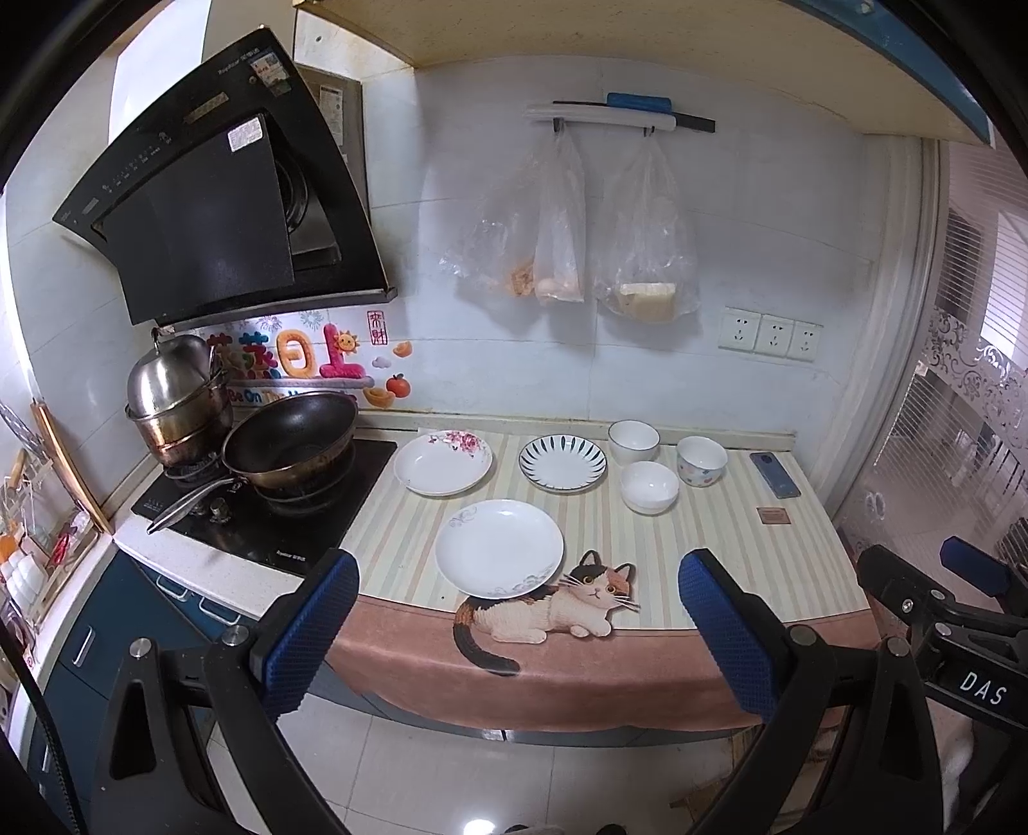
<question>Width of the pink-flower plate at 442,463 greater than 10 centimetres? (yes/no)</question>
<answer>Yes.</answer>
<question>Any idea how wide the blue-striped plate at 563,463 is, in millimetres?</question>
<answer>185 millimetres.</answer>
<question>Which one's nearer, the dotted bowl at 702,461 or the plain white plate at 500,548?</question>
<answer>The plain white plate.</answer>
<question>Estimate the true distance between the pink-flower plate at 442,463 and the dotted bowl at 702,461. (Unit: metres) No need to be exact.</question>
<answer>0.56 metres.</answer>
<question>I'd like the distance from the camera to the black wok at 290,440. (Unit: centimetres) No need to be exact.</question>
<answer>77 centimetres.</answer>
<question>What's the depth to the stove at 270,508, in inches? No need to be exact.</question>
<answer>28 inches.</answer>
